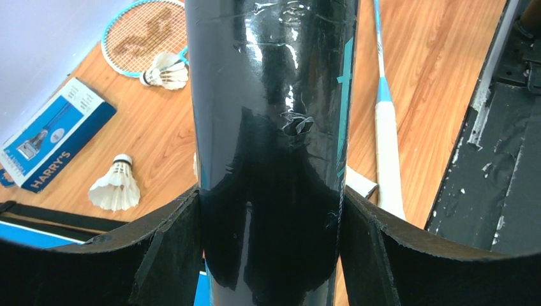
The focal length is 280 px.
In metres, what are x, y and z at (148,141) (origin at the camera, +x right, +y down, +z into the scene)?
(-0.210, -0.024, 0.455)

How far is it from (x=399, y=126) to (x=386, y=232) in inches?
12.82

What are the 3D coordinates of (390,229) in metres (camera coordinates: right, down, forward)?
(0.037, 0.023, 0.087)

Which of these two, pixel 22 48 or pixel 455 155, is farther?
pixel 22 48

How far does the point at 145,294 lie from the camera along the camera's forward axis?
0.070 m

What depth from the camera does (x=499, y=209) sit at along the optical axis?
30.6 cm

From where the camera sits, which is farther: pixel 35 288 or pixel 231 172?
pixel 231 172

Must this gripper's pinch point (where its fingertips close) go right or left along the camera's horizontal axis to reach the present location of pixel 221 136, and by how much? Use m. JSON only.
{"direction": "left", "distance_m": 0.017}

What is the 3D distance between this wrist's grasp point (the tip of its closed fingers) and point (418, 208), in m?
0.253

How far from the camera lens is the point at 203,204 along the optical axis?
11.3 centimetres

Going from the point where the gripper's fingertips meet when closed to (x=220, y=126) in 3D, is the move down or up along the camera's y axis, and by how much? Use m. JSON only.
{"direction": "up", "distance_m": 0.027}

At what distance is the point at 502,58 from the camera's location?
1.241ft

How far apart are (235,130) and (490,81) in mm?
426

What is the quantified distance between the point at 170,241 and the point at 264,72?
60 millimetres

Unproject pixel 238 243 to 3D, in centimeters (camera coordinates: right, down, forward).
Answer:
(-1.4, 3.3, 10.3)

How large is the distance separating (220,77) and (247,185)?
3.7cm

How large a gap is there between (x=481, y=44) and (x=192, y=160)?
0.461 m

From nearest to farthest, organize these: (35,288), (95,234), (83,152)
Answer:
1. (35,288)
2. (95,234)
3. (83,152)

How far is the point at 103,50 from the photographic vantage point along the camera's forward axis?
0.572 metres

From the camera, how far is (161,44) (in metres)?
0.539

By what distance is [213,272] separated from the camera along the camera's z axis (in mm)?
116

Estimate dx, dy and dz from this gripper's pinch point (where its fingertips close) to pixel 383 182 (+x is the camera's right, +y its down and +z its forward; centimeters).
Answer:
(13.1, 1.4, 18.1)

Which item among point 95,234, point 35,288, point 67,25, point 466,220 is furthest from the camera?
point 67,25

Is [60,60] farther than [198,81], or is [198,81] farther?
[60,60]

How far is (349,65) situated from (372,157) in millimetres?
292

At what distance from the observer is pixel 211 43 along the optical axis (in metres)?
0.086

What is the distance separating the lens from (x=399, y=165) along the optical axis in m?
0.337
